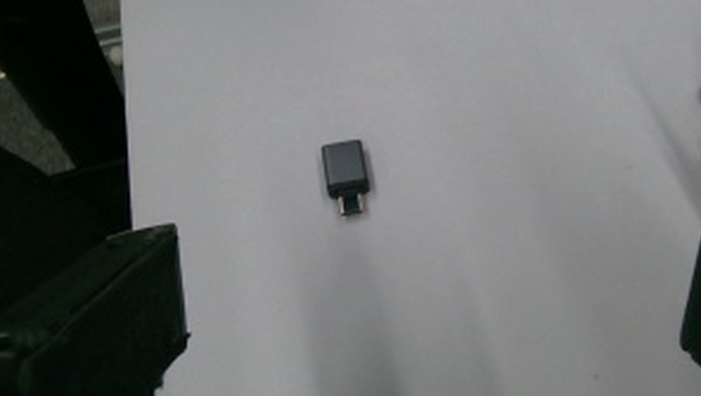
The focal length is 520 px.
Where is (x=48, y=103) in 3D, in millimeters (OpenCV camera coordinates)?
(-220, -69, 389)

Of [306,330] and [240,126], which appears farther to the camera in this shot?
[240,126]

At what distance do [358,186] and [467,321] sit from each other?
0.057 metres

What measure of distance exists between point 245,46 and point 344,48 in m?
0.042

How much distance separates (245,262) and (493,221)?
0.277 feet

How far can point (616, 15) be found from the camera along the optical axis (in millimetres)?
205

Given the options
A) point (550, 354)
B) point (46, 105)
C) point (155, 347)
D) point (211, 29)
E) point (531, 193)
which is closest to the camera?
point (155, 347)

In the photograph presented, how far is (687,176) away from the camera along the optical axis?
0.171 metres

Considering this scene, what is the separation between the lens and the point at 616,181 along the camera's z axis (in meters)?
0.173

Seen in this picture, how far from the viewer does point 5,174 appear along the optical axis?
279mm

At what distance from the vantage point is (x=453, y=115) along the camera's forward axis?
192 millimetres

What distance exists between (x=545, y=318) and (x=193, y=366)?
0.360ft

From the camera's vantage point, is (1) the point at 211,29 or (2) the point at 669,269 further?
(1) the point at 211,29

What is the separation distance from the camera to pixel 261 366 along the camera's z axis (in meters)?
0.159

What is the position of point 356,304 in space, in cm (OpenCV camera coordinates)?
(0.2, 3.4, 16.4)

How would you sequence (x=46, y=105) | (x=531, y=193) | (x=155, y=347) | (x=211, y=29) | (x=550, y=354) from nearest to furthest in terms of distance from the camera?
(x=155, y=347)
(x=550, y=354)
(x=531, y=193)
(x=211, y=29)
(x=46, y=105)

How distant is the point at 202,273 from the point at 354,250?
51mm

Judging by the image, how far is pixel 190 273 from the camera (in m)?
0.174

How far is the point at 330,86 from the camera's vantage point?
0.203 metres

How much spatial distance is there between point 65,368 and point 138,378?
0.017 m

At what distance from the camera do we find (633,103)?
186 millimetres

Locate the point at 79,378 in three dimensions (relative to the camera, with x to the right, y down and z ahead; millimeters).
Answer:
(-32, 22, 63)

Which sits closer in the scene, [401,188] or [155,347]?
[155,347]
